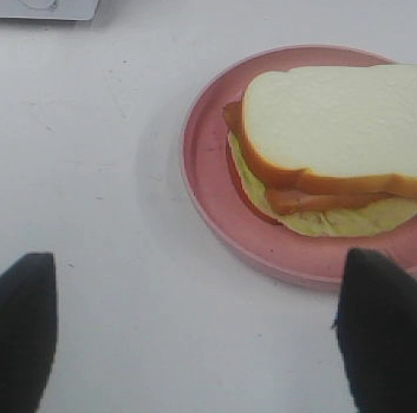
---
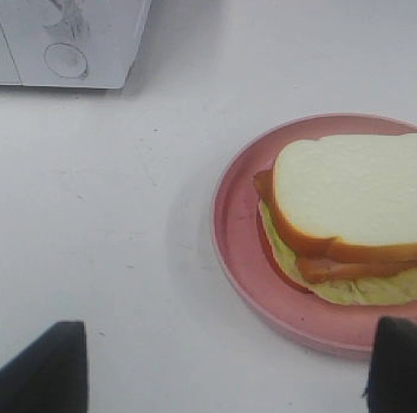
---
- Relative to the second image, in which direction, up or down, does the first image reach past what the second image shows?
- down
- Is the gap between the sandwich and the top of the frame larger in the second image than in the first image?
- yes
